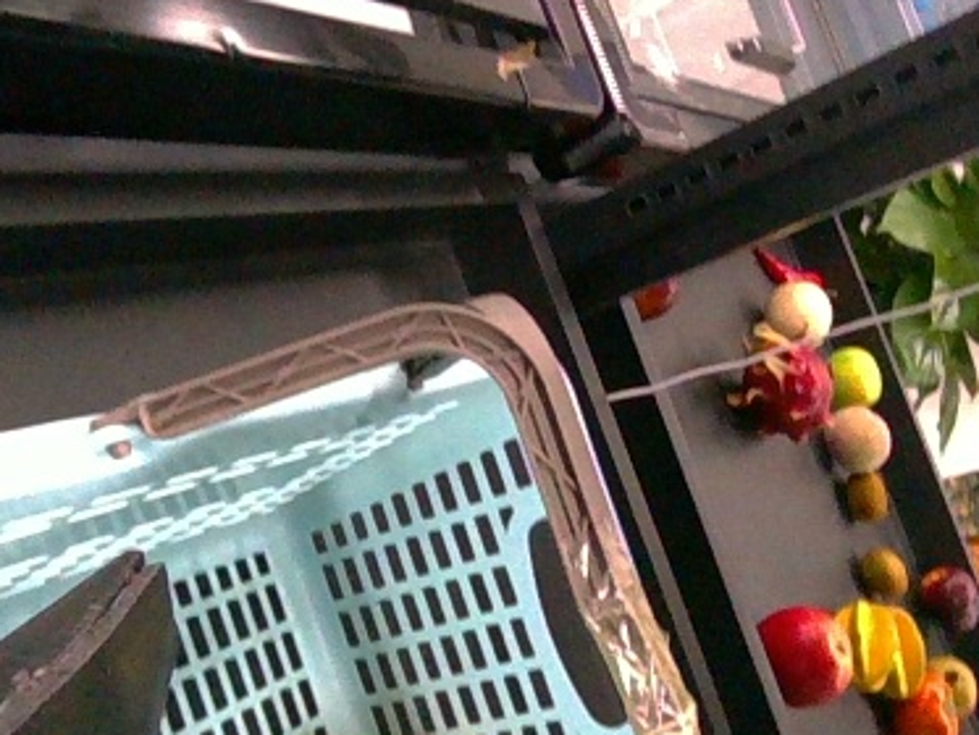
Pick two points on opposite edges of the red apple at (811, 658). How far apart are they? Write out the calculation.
Physical span ≈ 9.0 cm
Endpoints: (793, 608), (826, 699)
Span in pixels = √((826 − 793)² + (699 − 608)²) = 97 px
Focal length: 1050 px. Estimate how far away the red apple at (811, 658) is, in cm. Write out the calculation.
Distance = focal length × physical span ÷ span in pixels = 1050 × 9.0 ÷ 97 = 97.4 cm
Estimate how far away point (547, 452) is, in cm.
28.3
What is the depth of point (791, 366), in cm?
110.9
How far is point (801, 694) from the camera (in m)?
0.992
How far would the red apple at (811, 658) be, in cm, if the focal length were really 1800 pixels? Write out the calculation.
Distance = focal length × physical span ÷ span in pixels = 1800 × 9.0 ÷ 97 = 167.0 cm
